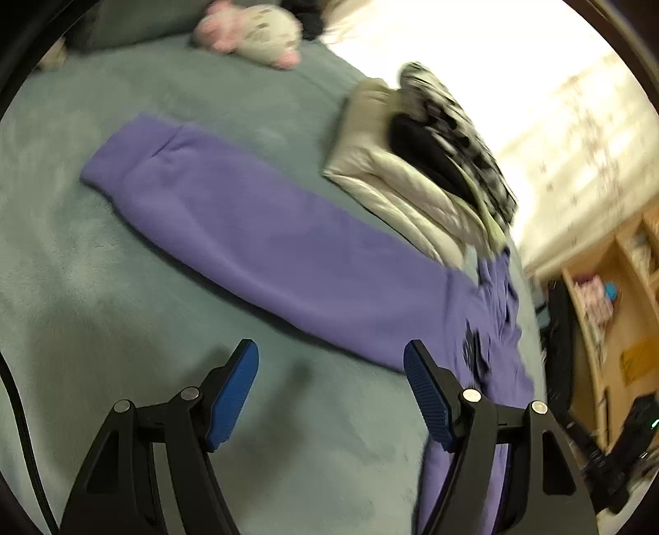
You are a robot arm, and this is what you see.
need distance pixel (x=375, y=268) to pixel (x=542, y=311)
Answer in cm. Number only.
147.2
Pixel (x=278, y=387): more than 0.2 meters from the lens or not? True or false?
false
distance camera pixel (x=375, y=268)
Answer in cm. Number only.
26.8
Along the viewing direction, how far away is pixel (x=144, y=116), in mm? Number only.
169
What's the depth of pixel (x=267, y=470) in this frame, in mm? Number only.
120
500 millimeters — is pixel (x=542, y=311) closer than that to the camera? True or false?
false
